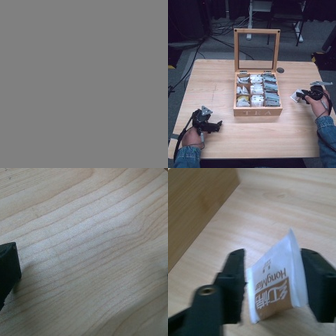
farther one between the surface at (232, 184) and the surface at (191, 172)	The surface at (232, 184)
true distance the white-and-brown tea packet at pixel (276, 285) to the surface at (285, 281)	0.9 centimetres
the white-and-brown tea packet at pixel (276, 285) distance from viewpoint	9.1 centimetres
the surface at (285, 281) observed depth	8.4 centimetres
